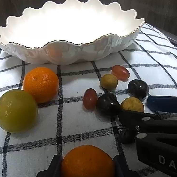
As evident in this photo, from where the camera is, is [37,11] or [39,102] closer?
[39,102]

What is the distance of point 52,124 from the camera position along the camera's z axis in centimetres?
16.1

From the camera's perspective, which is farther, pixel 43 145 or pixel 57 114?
pixel 57 114

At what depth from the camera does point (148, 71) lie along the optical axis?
0.233 m

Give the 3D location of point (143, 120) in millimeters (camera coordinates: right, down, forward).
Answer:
(45, 24, 111)

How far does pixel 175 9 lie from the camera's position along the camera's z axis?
44.4 cm

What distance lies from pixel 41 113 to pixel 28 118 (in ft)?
0.113

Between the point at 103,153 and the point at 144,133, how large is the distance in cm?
3.4

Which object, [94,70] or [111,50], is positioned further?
[94,70]

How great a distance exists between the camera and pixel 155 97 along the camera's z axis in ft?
0.554

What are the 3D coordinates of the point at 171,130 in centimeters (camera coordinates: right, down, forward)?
(5.7, 2.6, 8.6)

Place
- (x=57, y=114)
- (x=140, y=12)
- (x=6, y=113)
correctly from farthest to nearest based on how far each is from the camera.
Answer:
(x=140, y=12)
(x=57, y=114)
(x=6, y=113)

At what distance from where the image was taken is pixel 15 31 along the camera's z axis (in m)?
0.281

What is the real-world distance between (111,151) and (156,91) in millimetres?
118

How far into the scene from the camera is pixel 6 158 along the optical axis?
0.413 ft

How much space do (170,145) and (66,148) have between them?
103 mm

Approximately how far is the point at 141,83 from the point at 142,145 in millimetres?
117

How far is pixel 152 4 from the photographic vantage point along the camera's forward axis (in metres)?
0.486

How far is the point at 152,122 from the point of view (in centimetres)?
10.1

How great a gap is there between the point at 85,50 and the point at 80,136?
10.8cm

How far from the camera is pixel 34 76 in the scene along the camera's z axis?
0.170m

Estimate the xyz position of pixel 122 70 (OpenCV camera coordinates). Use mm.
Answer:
(49, -28, 212)

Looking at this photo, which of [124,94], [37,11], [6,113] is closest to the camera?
[6,113]
